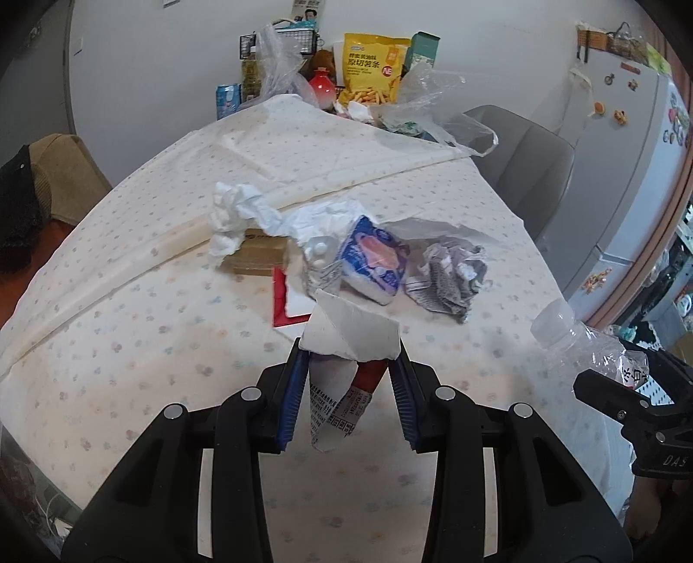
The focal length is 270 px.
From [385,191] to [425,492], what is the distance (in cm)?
33.9

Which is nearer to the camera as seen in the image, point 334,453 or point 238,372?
point 334,453

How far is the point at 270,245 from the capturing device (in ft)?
0.658

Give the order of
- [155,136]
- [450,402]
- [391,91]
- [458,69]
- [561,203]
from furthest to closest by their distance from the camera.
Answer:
[155,136]
[458,69]
[391,91]
[561,203]
[450,402]

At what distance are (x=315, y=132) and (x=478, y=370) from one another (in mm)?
500

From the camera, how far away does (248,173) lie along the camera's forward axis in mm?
351

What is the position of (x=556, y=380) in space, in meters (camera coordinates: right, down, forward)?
(0.188, 0.092, 0.168)

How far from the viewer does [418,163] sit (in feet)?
1.386

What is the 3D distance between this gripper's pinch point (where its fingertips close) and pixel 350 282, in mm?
78

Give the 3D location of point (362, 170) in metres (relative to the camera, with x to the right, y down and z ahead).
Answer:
(0.022, -0.145, 0.342)

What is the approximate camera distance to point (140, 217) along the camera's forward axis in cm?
26.0

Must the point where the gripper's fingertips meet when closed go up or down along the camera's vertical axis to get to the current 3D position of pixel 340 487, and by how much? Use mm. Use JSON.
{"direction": "down", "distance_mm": 83}

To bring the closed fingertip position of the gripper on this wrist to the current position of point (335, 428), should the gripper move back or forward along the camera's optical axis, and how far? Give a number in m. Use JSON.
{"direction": "back", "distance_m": 0.033}

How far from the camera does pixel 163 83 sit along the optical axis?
724 millimetres

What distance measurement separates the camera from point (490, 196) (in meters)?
0.410

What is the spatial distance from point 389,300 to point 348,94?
2.476ft

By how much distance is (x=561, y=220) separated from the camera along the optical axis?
2.898 ft

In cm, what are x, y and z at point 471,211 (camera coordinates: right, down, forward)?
(18.0, -9.4, 34.5)

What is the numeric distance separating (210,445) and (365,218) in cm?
21.4

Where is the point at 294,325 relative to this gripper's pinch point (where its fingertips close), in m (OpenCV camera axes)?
(-0.037, 0.000, 0.057)

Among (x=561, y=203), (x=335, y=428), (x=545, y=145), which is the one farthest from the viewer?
(x=545, y=145)

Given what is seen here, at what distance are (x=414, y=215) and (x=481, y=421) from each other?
0.279 m

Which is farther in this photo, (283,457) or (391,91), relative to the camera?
(391,91)

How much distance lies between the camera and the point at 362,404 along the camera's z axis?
3.95 inches

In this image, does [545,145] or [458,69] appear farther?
[458,69]

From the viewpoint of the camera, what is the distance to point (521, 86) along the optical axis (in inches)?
28.91

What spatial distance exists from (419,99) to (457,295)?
386 millimetres
